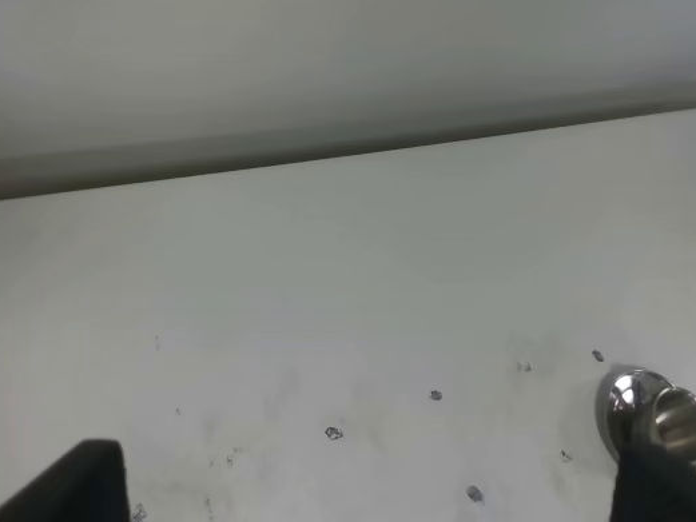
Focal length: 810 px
Query: Give me the range from the camera to the surface at (x=231, y=365).
Result: 20.7 inches
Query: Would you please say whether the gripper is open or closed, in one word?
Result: Open
Query: What's the z-distance of the surface at (x=548, y=140) from the camera?
Result: 28.9 inches
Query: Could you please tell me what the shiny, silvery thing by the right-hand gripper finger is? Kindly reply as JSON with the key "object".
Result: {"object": "a rounded, polished metal item, only partly visible"}
Query: Between the surface at (x=243, y=462) and the table seen at (x=319, y=281), which is nearer the lens?
Result: The surface at (x=243, y=462)
Query: Which one is closer to the lens, the surface at (x=617, y=203) or the surface at (x=501, y=506), in this image?
Result: The surface at (x=501, y=506)
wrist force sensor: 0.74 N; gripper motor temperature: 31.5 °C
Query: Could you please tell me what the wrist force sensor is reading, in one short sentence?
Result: The wrist force sensor reads 0.74 N.
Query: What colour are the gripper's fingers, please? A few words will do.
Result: Black or very dark
